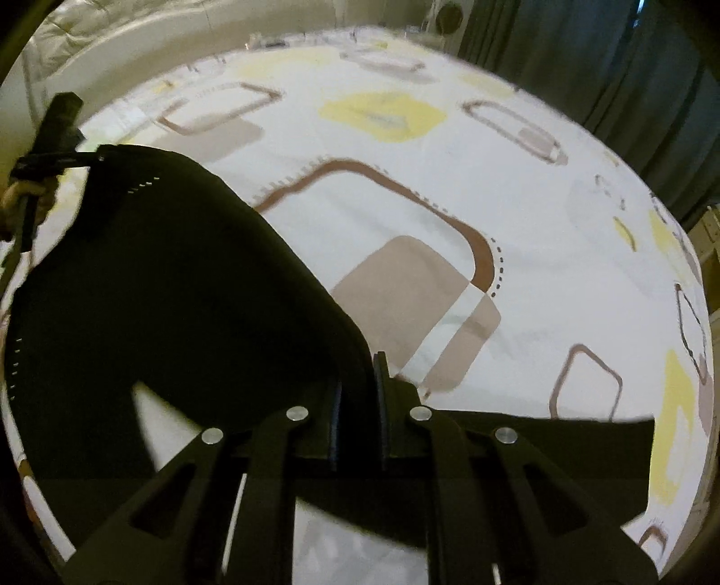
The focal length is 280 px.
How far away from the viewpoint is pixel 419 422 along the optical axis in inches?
2.82

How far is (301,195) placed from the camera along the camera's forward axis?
0.892 ft

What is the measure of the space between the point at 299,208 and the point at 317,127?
0.182m

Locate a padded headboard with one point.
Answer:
[112,59]

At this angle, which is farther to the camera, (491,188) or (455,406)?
(491,188)

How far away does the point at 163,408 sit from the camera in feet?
0.493

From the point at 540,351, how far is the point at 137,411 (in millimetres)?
347

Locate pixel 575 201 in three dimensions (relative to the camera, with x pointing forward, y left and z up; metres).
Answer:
(0.362, -0.384, 0.158)

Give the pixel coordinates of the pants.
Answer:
(170, 279)

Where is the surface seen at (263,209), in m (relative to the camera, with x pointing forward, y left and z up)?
(0.258, 0.096, 0.082)

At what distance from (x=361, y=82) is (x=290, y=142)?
0.326m

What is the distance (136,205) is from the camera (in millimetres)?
152

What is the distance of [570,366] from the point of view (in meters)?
0.207

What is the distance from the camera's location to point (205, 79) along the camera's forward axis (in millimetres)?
499

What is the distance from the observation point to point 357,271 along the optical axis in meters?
0.233

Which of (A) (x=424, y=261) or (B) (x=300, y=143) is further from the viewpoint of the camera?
(B) (x=300, y=143)

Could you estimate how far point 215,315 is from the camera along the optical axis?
135mm

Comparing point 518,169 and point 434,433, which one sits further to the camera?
point 518,169
